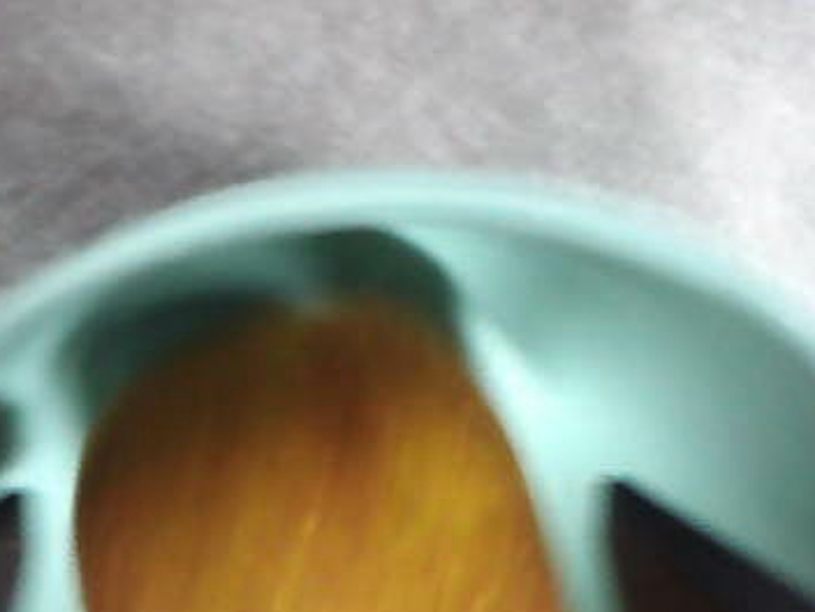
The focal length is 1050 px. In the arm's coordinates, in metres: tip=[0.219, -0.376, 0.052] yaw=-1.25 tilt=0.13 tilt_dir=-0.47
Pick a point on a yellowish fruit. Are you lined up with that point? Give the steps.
Yellowish fruit: at (325, 562)
Spot straight below the gripper: (329, 511)
Error right in the image ≈ -0.002 m
Error up in the image ≈ 0.006 m (as if seen from straight overhead; perspective puts the point's pixel below the landing spot)
Image right, in the arm's axes = (cos(yaw), sin(yaw)) = (cos(-1.25), sin(-1.25)) = (0.315, -0.949)
Image up, in the arm's axes = (-sin(yaw), cos(yaw)) = (0.949, 0.315)
Move = error right · image right + error up · image up = -0.002 · (0.315, -0.949) + 0.006 · (0.949, 0.315) = (0.005, 0.004) m
Target = tip + move = (0.219, -0.376) + (0.005, 0.004) = (0.224, -0.372) m
Length of the move = √(0.005² + 0.004²) = 0.006 m
Lined up (within 0.02 m)? 0.006 < 0.02, so yes
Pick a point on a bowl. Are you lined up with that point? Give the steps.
Bowl: at (489, 198)
Spot straight below the gripper: (329, 511)
Error right in the image ≈ 0.025 m
Error up in the image ≈ 0.031 m
Image right, in the arm's axes = (cos(yaw), sin(yaw)) = (cos(-1.25), sin(-1.25)) = (0.315, -0.949)
Image up, in the arm's axes = (-sin(yaw), cos(yaw)) = (0.949, 0.315)
Move = error right · image right + error up · image up = 0.025 · (0.315, -0.949) + 0.031 · (0.949, 0.315) = (0.037, -0.014) m
Target = tip + move = (0.219, -0.376) + (0.037, -0.014) = (0.256, -0.390) m
Length of the move = √(0.037² + (-0.014)²) = 0.040 m
Lined up (within 0.02 m)? 0.040 ≥ 0.02, so no
